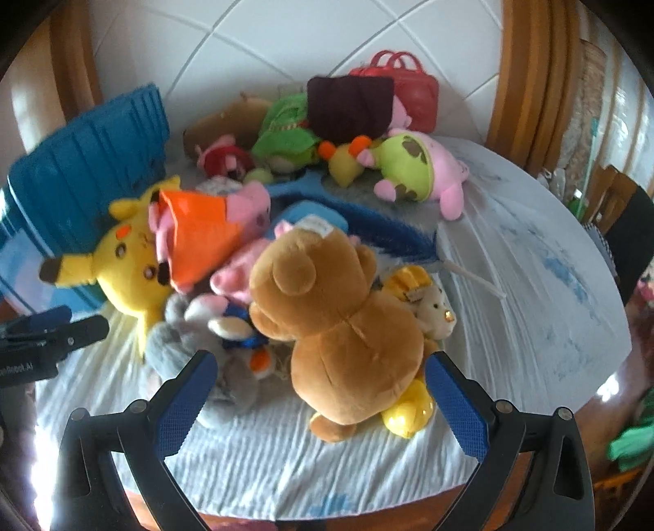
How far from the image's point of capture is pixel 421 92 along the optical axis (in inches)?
22.35

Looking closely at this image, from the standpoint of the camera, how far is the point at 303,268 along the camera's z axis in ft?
0.523

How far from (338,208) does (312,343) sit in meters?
0.226

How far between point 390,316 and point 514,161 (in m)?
1.137

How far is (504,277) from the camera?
0.330m

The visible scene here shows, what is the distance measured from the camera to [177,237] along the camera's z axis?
235mm

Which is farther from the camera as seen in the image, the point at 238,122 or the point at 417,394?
the point at 238,122

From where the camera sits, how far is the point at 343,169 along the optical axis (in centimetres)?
46.9

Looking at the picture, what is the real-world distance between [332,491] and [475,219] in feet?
1.615

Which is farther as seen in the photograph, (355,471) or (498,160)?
(498,160)

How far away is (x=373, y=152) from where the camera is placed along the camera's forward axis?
0.425m

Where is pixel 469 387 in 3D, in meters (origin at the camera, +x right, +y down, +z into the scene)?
(0.055, 0.041, 0.077)

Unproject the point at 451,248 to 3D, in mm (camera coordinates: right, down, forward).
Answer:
(210, -49, 373)

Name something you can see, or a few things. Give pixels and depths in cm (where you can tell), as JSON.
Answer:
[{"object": "pink-and-green plush", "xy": [417, 168], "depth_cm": 38.5}, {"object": "brown bear", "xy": [339, 323], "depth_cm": 18.8}, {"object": "red handbag", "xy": [409, 90], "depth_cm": 55.4}, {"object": "blue crate", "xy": [86, 163]}]

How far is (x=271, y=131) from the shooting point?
1.534 ft

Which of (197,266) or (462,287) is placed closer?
(197,266)

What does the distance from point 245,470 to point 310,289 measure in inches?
7.94

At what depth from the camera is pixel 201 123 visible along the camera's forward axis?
560mm
